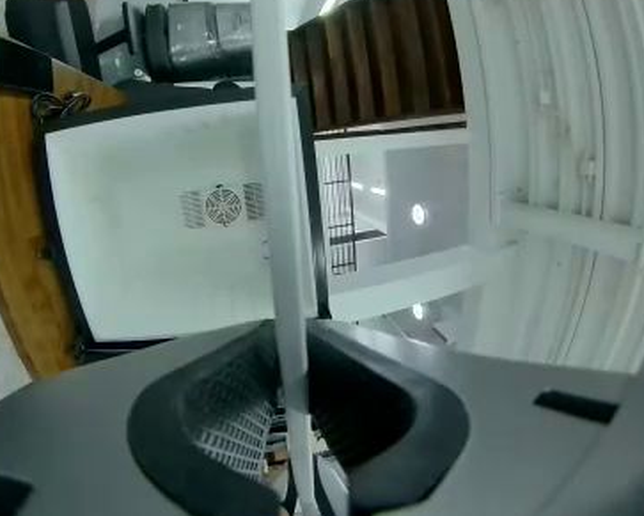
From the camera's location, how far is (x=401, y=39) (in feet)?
5.917

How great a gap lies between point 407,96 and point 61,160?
97.15 inches

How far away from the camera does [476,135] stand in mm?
1598

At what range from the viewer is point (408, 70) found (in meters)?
1.883

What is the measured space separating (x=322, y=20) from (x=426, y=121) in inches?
61.05

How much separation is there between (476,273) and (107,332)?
6.643ft

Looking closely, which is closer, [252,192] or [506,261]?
[252,192]

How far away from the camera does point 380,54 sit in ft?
6.262

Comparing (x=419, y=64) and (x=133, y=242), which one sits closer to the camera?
(x=133, y=242)

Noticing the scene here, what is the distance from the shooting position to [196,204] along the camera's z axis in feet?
1.798

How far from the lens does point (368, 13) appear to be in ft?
5.942

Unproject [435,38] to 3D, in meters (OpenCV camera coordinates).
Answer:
(0.965, -1.663, 1.602)

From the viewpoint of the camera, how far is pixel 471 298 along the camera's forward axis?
204.0 cm

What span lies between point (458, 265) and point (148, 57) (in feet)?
9.376

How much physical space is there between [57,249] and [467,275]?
205.0cm

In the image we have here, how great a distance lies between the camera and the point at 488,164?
158.8 centimetres

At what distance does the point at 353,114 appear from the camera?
2.482 m

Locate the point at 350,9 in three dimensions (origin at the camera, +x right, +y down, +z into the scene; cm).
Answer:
(34.3, -227.6, 183.6)

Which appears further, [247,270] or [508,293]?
[508,293]

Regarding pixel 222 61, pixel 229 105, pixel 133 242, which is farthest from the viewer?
pixel 222 61

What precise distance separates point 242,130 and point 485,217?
1.812 metres

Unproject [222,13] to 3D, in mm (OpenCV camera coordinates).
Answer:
(-837, -2118, 1615)

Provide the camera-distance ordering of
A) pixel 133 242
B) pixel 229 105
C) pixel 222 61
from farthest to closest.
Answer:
pixel 222 61
pixel 133 242
pixel 229 105
